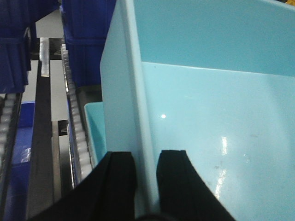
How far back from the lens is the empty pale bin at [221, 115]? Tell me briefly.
The empty pale bin at [221, 115] sits about 24.2 cm away.
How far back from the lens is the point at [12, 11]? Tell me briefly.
The point at [12, 11] sits about 57.4 cm away.
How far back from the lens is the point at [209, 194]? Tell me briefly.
The point at [209, 194] sits about 8.0 cm away.
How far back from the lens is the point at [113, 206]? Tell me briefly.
The point at [113, 206] sits about 6.9 cm away.
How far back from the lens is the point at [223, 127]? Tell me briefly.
The point at [223, 127] sits about 23.8 cm away.
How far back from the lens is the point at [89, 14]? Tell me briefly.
The point at [89, 14] sits about 61.3 cm away.
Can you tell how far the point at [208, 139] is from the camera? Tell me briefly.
22.6 cm, roughly.
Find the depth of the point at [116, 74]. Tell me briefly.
The camera is 15.2 cm from the point at [116, 74].
